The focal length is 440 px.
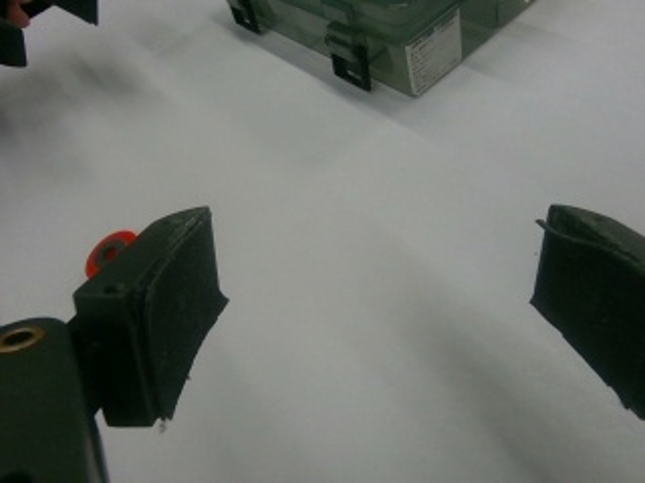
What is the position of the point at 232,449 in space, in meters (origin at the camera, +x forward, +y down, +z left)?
(0.151, 0.071, 0.030)

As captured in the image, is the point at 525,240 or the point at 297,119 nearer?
the point at 525,240

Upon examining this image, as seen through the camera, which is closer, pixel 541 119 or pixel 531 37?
pixel 541 119

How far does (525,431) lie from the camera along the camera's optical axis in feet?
0.411

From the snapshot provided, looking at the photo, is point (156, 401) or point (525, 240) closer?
point (156, 401)

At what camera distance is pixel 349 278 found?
0.174m

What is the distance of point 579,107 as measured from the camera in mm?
185

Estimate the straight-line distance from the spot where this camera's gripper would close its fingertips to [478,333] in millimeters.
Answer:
57

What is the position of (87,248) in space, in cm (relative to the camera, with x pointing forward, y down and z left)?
(23.7, 0.4, 12.3)

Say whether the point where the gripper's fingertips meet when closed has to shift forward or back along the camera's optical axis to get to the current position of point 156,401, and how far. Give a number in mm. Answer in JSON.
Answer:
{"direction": "back", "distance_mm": 38}

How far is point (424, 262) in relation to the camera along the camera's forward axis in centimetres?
16.8

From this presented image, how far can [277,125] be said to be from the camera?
24.4 centimetres

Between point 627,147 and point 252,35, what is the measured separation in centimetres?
24.7

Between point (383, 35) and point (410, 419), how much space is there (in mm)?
163

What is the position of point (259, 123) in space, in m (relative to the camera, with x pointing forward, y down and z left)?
(0.250, -0.067, 0.035)

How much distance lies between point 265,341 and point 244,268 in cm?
3.7

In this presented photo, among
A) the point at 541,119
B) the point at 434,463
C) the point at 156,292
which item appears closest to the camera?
the point at 156,292

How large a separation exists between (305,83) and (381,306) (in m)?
0.154

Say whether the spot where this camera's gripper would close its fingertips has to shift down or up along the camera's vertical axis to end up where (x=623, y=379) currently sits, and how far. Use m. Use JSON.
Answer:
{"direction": "down", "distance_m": 0.018}

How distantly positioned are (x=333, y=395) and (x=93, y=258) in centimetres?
13.8

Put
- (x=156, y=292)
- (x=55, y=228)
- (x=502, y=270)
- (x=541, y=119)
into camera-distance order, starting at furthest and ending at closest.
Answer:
(x=55, y=228), (x=541, y=119), (x=502, y=270), (x=156, y=292)

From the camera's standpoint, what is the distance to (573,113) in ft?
0.606

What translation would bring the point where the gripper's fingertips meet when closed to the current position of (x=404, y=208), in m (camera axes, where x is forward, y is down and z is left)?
(0.073, -0.021, -0.020)

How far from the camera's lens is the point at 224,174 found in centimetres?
23.5

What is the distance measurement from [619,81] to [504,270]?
4.34 inches

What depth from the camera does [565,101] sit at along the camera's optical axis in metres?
0.190

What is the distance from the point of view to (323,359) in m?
0.159
